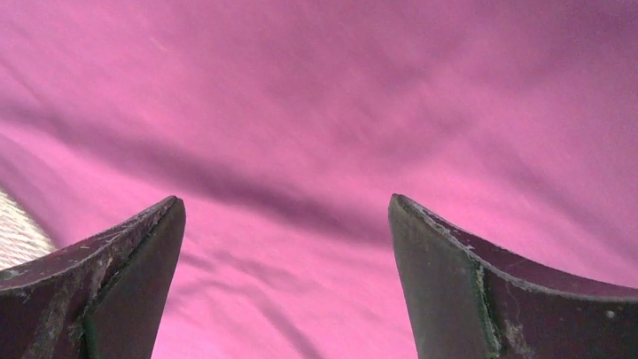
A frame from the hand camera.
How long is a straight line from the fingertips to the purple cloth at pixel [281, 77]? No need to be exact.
The distance from the fingertips to the purple cloth is 0.08 m.
